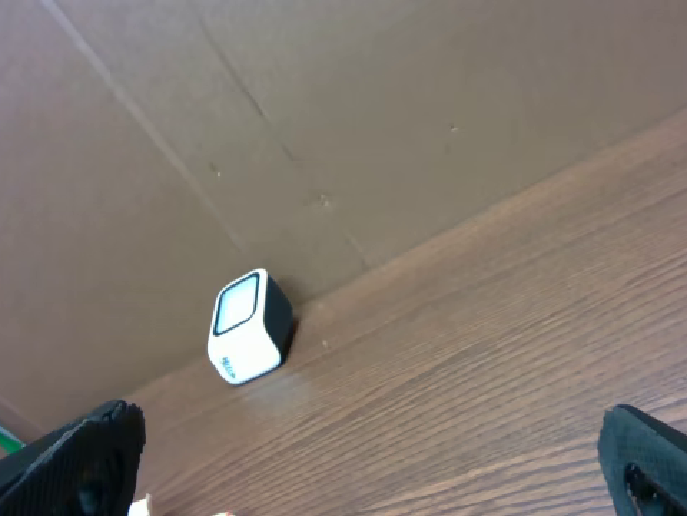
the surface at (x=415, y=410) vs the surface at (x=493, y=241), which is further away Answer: The surface at (x=493, y=241).
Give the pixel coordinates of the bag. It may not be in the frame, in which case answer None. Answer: None
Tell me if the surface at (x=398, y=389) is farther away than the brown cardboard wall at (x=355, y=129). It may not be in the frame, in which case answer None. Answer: Nope.
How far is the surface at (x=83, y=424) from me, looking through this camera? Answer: Around 3.1 inches.
